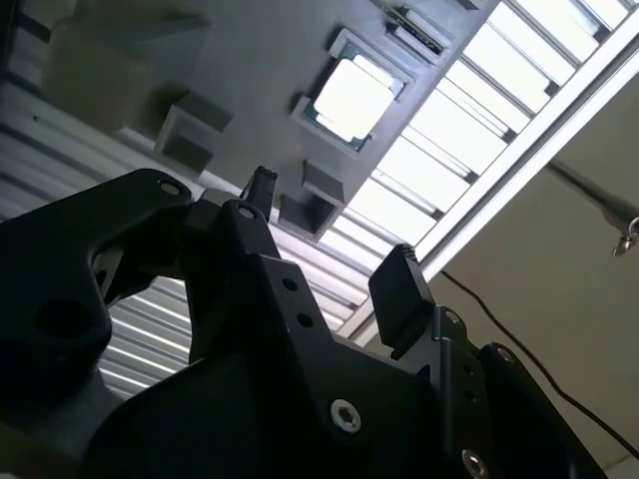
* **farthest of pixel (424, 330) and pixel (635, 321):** pixel (635, 321)
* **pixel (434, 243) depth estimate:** 341 mm
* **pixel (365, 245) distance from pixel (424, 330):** 224 mm
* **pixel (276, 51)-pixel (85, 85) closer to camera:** pixel (85, 85)
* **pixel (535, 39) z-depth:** 259 mm
